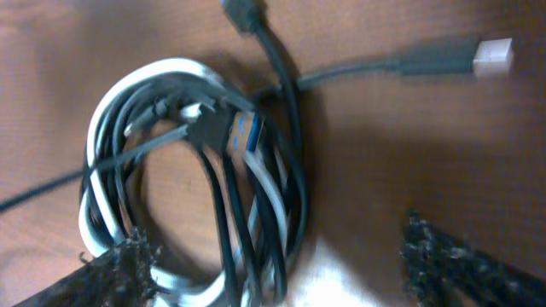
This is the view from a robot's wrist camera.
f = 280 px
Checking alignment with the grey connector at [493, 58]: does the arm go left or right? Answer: right
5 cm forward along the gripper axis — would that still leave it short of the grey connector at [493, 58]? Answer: nope
